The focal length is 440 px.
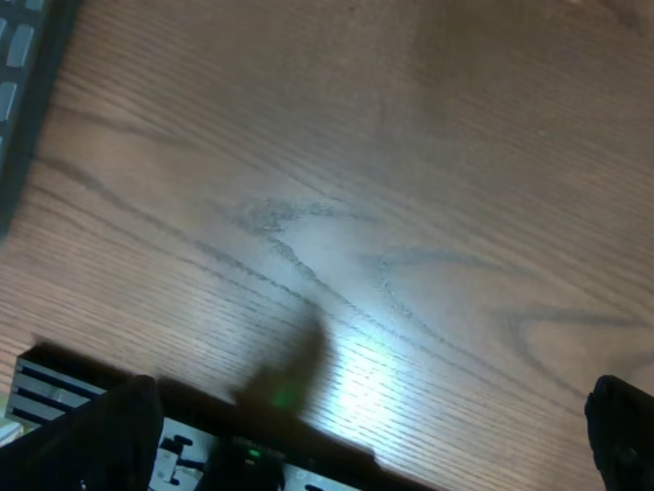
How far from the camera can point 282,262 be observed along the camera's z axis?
1.148ft

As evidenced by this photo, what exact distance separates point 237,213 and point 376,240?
108 mm

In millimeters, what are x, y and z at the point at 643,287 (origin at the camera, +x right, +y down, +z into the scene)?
(240, 32, 312)

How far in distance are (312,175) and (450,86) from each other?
0.384 feet

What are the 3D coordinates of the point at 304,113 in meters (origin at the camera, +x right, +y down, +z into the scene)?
(-0.016, -0.095, 0.323)

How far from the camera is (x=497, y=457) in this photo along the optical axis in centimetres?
35.8

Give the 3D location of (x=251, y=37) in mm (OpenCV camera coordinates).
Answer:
(-53, -147, 318)

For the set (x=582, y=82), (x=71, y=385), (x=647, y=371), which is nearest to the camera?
(x=582, y=82)

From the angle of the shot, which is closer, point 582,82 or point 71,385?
point 582,82

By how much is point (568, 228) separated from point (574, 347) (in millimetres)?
96

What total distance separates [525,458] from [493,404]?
2.29 inches

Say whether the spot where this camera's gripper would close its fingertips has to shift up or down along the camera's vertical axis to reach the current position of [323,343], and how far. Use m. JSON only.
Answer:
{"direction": "down", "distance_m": 0.045}

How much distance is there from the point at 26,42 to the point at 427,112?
0.853ft

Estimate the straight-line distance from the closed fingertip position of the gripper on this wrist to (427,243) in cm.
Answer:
24.7

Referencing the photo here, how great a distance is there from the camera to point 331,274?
34.6 cm

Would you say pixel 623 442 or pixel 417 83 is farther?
pixel 417 83

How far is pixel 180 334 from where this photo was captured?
376 mm

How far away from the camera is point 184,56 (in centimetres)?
32.8

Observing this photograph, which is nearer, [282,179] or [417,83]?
[417,83]

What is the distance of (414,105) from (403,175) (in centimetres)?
5.0

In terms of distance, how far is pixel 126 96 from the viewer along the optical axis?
0.34 m

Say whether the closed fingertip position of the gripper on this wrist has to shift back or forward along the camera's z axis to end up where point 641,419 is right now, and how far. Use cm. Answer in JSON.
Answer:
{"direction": "back", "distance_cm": 2.5}

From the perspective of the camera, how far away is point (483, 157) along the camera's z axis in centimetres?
31.1

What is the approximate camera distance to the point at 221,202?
347mm

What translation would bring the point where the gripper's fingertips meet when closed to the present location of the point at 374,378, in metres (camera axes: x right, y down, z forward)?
(0.031, 0.075, 0.264)

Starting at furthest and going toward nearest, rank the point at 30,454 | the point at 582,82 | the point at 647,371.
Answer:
the point at 647,371
the point at 582,82
the point at 30,454

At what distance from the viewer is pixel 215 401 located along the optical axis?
38.5cm
